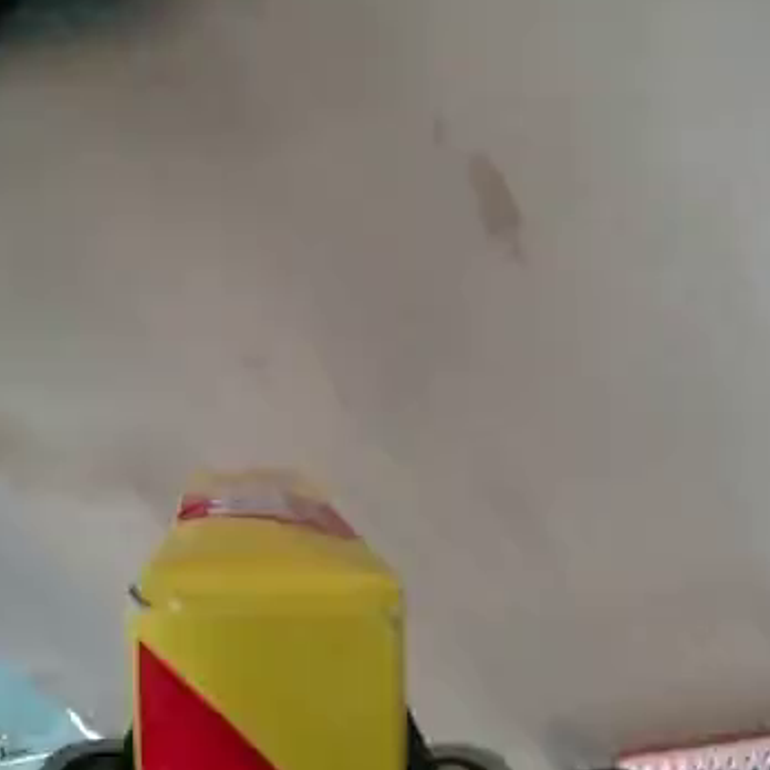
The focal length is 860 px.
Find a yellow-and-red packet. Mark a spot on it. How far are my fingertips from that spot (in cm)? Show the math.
Where the fingertips would meet: pixel (286, 702), depth ≈ 15.6 cm
Yellow-and-red packet: pixel (266, 627), depth ≈ 9.7 cm
Ahead = object depth - fingertip depth = 9.7 - 15.6 = -5.9 cm
Right of the fingertips ≈ 0.1 cm
Down from the fingertips ≈ -2.8 cm
Total distance = √(ahead² + right² + down²) = √((-5.9)² + 0.1² + (-2.8)²) = 6.5 cm
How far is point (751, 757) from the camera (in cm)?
84.3
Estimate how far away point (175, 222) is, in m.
0.556
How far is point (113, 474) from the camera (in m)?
0.723
